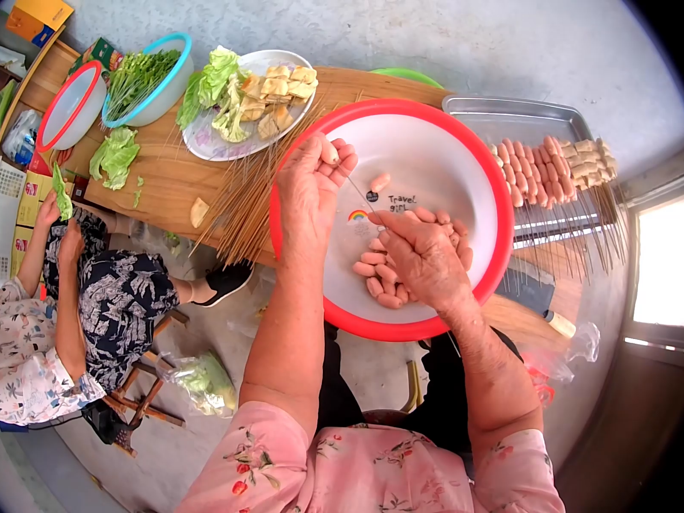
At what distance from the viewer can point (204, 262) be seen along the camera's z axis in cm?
86.4

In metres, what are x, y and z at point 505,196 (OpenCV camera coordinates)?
(0.251, -0.088, 0.336)

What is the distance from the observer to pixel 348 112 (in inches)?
14.74

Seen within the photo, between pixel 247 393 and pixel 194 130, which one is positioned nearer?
pixel 247 393

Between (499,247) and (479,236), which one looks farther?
(479,236)

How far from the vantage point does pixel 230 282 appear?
76.7cm

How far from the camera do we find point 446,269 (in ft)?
0.728

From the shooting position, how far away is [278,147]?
48.0cm

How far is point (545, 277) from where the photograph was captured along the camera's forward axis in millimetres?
418

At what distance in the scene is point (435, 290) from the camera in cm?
22.2

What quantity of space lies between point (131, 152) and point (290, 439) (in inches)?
32.09

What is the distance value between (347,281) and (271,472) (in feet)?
1.082

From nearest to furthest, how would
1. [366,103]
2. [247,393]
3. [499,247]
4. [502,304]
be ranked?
1. [247,393]
2. [499,247]
3. [366,103]
4. [502,304]

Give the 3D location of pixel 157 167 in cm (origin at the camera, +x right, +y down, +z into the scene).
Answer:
(-48.5, -24.2, 54.3)

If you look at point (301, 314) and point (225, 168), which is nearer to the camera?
point (301, 314)

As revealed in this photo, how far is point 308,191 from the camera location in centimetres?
27.0

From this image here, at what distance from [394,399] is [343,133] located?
733 millimetres

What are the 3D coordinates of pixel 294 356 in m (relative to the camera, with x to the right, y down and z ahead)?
(-0.048, 0.105, 0.259)

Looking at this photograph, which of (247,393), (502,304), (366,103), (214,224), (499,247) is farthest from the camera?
(214,224)

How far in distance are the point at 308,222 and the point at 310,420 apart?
0.739 feet

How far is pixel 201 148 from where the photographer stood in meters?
0.518

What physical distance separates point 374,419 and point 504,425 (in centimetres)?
29.6

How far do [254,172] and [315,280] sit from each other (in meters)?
0.324
